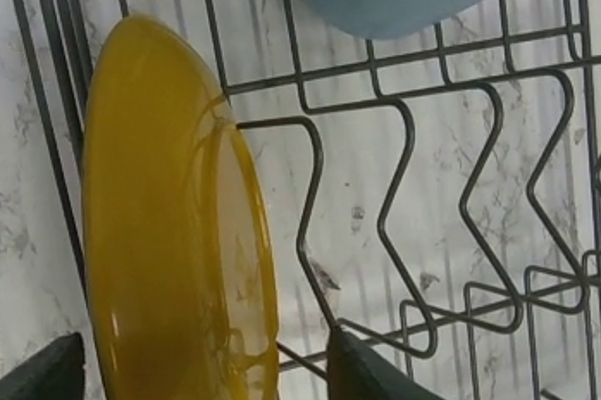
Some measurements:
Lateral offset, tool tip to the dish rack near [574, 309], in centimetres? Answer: 18.0 centimetres right
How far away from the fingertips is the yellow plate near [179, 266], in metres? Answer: 0.020 metres
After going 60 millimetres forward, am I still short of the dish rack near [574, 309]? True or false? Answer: True
